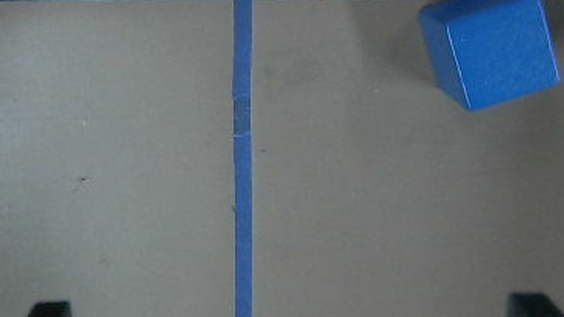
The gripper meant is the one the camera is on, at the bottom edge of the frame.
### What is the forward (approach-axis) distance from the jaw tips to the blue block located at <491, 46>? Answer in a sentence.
For the fingertips to be even with the blue block located at <491, 46>, the arm must advance 0.198 metres.

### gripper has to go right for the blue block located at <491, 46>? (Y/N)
Y

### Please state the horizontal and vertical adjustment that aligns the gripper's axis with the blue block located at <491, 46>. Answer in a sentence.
The gripper should go 0.115 metres to the right and 0.040 metres up.

